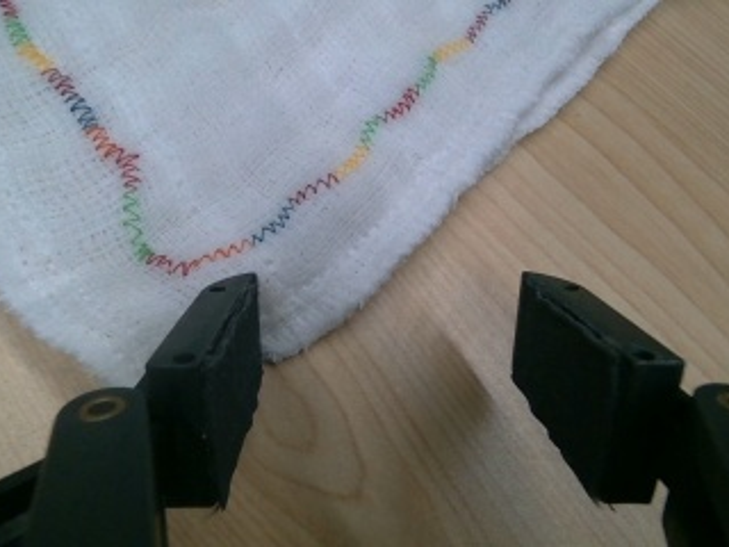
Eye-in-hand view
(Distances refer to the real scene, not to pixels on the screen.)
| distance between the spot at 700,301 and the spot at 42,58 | 17.1 cm |
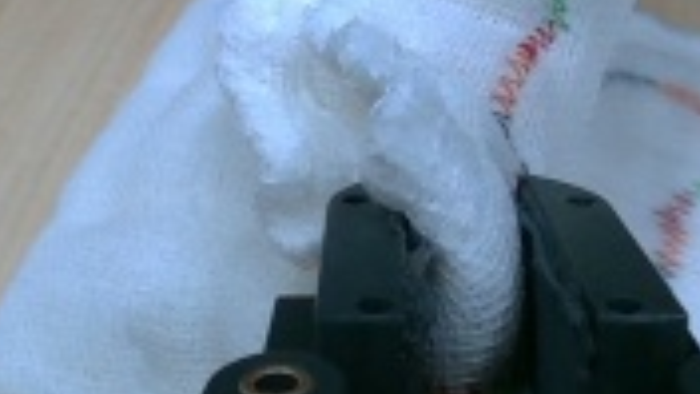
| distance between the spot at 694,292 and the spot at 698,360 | 10.1 cm |
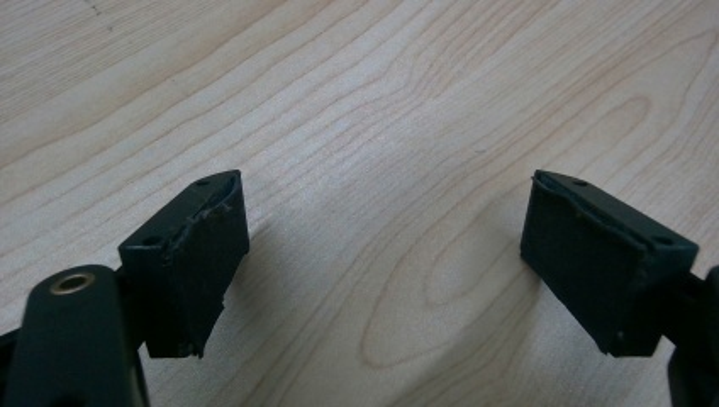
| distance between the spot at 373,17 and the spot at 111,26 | 9.9 cm |
